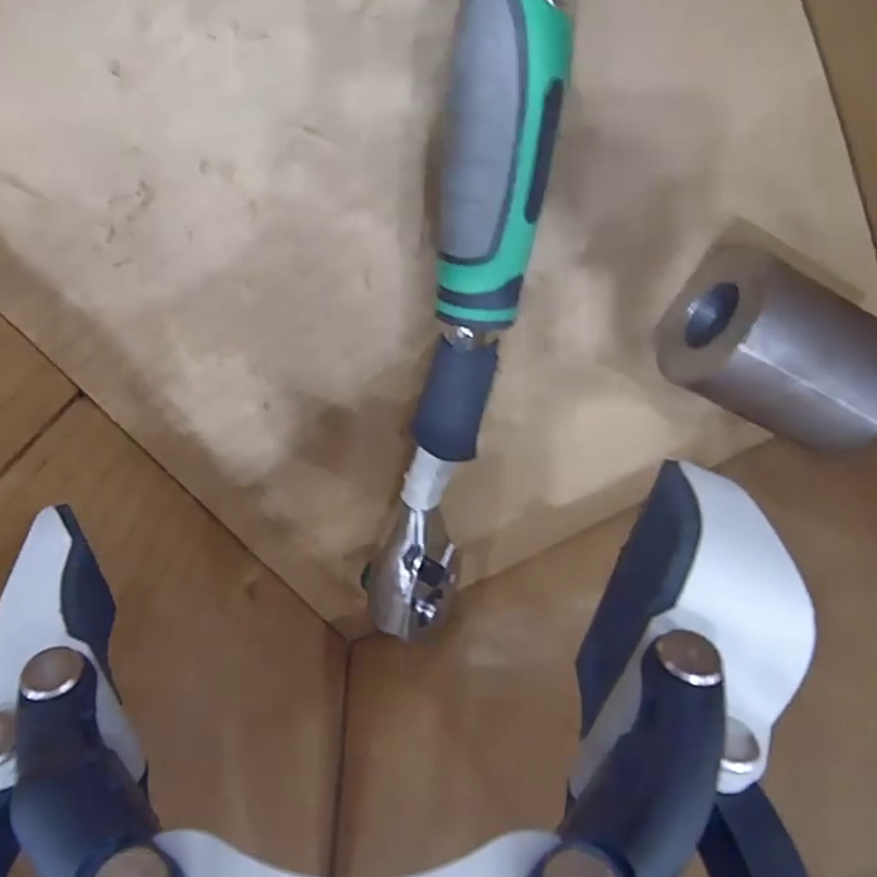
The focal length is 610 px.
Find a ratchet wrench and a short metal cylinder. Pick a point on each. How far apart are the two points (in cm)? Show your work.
Ratchet wrench: pixel (483, 165), depth ≈ 13.6 cm
Short metal cylinder: pixel (789, 362), depth ≈ 14.8 cm
Offset across the image ≈ 9.0 cm
Depth offset = 14.8 - 13.6 = 1.2 cm
Distance = √(offset across the image² + depth offset²) = √(9.0² + 1.2²) = 9.1 cm
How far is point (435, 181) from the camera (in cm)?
16.1
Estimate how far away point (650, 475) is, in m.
0.21
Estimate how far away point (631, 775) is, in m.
0.07
